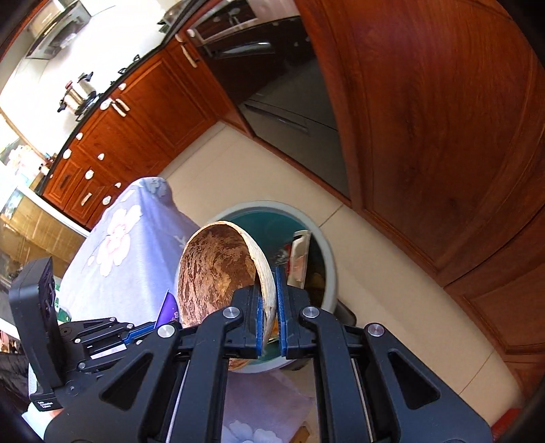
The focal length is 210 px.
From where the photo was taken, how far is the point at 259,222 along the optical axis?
33.1 centimetres

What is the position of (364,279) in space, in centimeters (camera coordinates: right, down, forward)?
(28.9, 18.4, 57.0)

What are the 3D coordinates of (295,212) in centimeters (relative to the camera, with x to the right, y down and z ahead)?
(3.4, -0.8, 27.1)

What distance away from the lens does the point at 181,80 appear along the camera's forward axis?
3.205ft

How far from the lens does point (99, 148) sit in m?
0.92

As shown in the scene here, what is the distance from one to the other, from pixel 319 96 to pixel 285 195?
53.3cm

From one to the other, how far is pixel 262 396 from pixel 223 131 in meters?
1.43

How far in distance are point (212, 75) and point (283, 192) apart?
586 mm

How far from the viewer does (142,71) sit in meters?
0.81

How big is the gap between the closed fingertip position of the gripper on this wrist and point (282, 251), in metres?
0.26

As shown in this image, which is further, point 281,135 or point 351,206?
point 281,135

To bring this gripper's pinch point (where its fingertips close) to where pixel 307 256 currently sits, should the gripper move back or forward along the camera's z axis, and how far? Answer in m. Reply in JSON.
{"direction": "forward", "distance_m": 0.111}

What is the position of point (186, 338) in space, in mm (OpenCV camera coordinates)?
(-32, 46, 67)

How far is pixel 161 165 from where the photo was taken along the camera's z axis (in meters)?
1.26

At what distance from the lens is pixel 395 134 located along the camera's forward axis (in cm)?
25.3

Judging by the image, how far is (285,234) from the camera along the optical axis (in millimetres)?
339

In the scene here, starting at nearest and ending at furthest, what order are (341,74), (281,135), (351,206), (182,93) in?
(341,74) → (351,206) → (281,135) → (182,93)

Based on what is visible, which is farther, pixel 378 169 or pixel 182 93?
pixel 182 93

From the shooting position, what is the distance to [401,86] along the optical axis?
17.7cm

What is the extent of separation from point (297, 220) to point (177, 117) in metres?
1.24

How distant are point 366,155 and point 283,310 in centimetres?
37.1

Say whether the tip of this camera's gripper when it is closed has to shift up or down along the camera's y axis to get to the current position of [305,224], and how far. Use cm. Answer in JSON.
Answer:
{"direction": "up", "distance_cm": 3.0}

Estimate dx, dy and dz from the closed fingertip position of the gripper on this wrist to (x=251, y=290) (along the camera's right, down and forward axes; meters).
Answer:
(-0.009, -0.003, -0.036)

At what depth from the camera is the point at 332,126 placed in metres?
0.38

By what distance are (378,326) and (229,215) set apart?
27.9 centimetres

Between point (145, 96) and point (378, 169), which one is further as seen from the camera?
point (145, 96)

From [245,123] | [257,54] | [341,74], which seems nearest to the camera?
[341,74]
